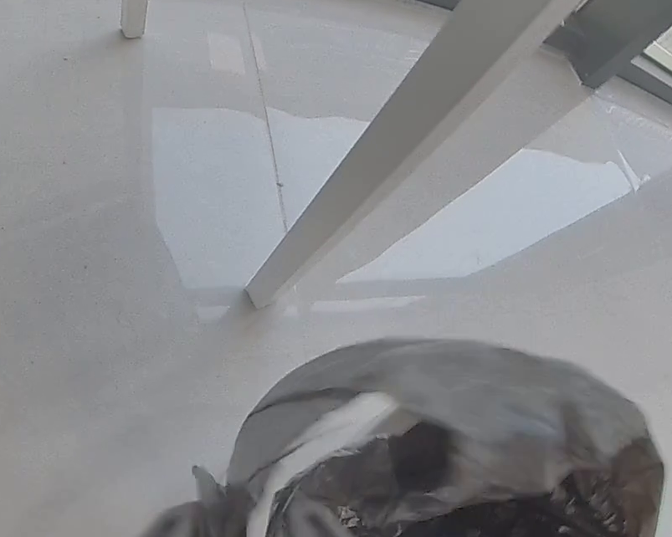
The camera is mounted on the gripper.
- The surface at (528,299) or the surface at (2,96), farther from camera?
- The surface at (528,299).
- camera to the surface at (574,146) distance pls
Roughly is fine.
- 78 centimeters.
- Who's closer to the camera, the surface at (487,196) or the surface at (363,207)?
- The surface at (363,207).
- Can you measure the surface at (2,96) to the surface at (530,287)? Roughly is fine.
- 70 centimeters.
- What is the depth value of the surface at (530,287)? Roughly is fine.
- 59 centimeters.
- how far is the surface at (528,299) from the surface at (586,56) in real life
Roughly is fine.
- 67 centimeters.
